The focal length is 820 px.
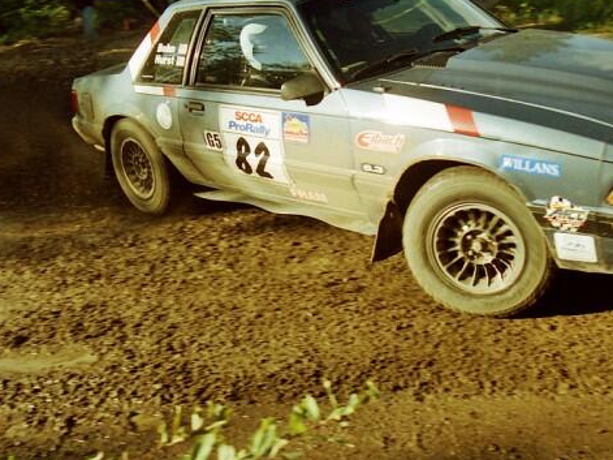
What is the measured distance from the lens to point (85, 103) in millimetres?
6731

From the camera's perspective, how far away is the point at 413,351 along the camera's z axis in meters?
4.16

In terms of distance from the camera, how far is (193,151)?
18.7ft

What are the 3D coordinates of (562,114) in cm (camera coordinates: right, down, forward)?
(122, -55, 387)

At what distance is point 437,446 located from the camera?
3.39m

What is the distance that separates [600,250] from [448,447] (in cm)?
122

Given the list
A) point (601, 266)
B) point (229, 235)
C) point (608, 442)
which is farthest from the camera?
point (229, 235)

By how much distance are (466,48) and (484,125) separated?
108cm

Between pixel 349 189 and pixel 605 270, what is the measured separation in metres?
1.53

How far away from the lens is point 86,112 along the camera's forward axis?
6734mm

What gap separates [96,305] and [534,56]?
302cm

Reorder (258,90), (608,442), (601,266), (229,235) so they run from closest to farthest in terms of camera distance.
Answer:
(608,442), (601,266), (258,90), (229,235)

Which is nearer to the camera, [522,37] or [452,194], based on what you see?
[452,194]

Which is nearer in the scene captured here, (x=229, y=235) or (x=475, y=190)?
(x=475, y=190)

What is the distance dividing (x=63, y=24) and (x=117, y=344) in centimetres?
1345

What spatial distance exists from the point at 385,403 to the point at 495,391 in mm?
504

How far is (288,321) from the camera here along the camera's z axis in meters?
4.65

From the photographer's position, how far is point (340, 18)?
16.1 feet

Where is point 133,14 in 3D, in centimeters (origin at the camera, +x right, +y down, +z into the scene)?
(-354, -440, 1708)

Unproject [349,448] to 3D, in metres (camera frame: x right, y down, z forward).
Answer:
(0.18, 0.92, 3.46)

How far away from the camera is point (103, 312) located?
200 inches

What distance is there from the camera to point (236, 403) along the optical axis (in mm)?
3909

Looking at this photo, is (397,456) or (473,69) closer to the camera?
(397,456)
